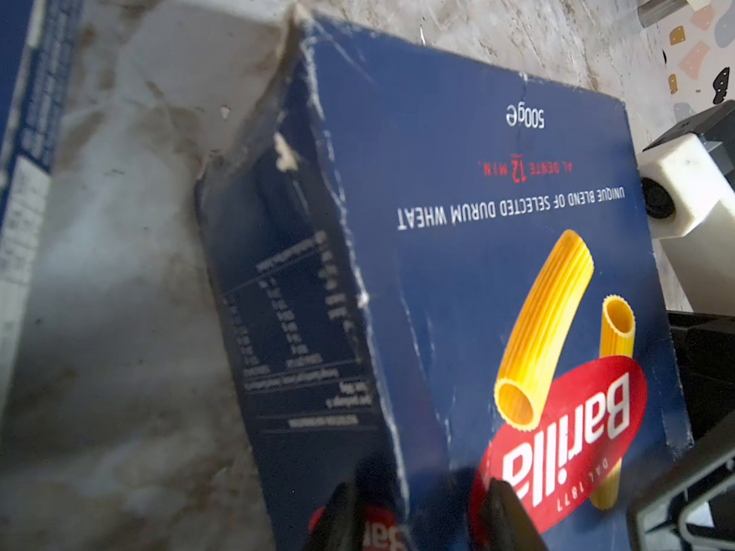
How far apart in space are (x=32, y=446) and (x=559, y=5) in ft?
1.212

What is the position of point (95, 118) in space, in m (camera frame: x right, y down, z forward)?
(-0.065, -0.036, 0.111)

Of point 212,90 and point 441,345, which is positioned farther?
point 212,90

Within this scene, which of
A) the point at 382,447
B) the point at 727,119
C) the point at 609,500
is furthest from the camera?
the point at 727,119

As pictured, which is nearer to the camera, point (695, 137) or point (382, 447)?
point (382, 447)

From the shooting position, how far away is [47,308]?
0.102 meters

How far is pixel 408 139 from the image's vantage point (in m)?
0.085

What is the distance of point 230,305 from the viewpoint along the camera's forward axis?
0.374 ft

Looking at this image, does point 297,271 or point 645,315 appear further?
point 645,315

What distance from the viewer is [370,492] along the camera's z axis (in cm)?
8.5

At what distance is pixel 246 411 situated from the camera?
11.9cm

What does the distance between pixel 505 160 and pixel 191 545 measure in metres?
0.122

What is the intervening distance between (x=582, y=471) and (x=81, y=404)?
0.124m

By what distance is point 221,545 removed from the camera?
11.5cm

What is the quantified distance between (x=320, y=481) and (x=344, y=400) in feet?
0.083

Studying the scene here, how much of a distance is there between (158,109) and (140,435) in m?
0.079

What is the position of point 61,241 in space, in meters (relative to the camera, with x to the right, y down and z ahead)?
(-0.068, -0.007, 0.105)

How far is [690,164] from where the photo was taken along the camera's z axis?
0.415 feet

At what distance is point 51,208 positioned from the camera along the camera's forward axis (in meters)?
0.104

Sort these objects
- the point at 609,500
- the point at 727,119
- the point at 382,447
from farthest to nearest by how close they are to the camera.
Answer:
1. the point at 727,119
2. the point at 609,500
3. the point at 382,447

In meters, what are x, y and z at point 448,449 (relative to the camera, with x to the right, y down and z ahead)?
(0.017, 0.034, 0.082)

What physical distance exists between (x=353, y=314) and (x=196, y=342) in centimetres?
5.8

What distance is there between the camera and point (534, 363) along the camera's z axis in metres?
0.098
